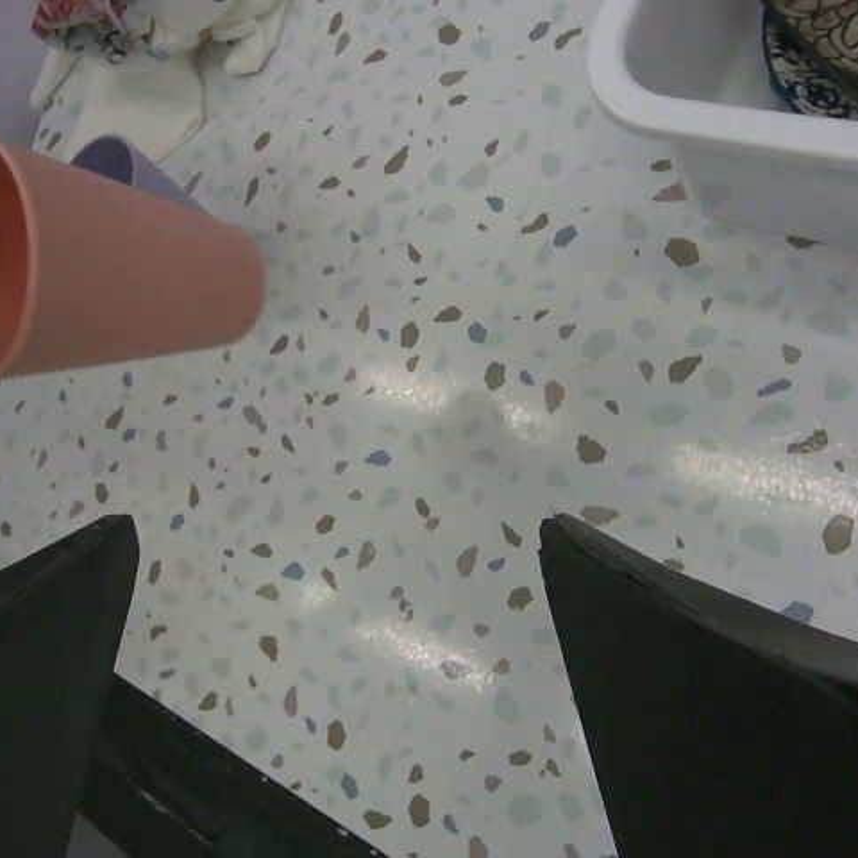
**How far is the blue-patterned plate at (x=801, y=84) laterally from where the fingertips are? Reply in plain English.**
The TCP must translate sideways to align with the blue-patterned plate at (x=801, y=84), by 22.5 cm right.

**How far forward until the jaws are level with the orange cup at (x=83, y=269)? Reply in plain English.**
Depth-wise, along the approach, the orange cup at (x=83, y=269) lies in front of the fingers by 12.2 cm.

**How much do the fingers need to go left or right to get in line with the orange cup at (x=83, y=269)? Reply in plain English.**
The TCP must translate sideways to align with the orange cup at (x=83, y=269), by 9.0 cm left.

